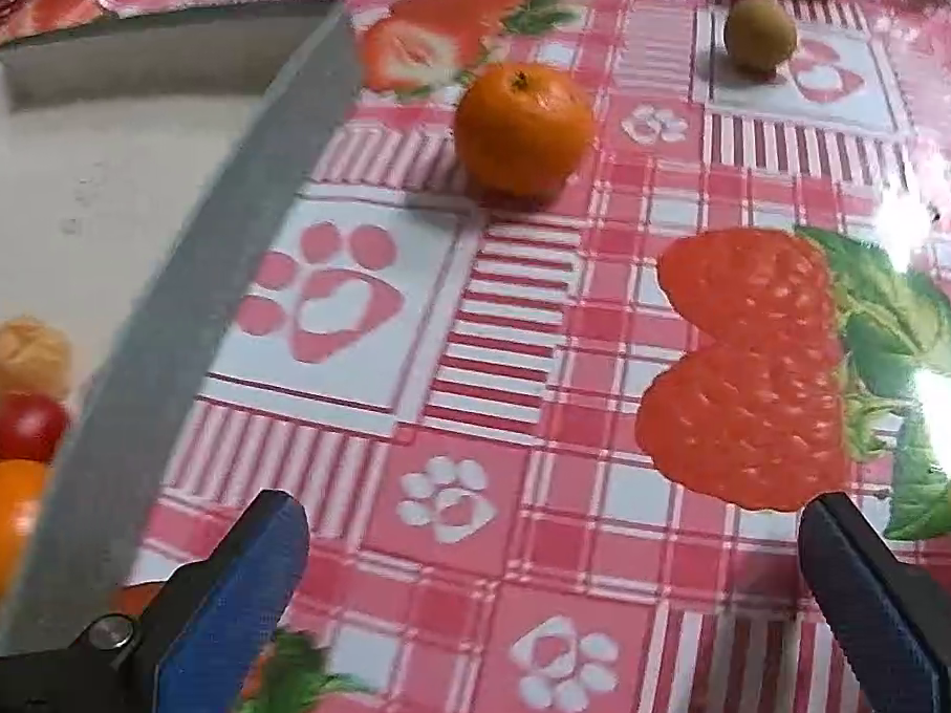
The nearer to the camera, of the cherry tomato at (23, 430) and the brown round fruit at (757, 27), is the cherry tomato.
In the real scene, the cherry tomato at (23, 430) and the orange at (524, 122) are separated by six inches, point to point.
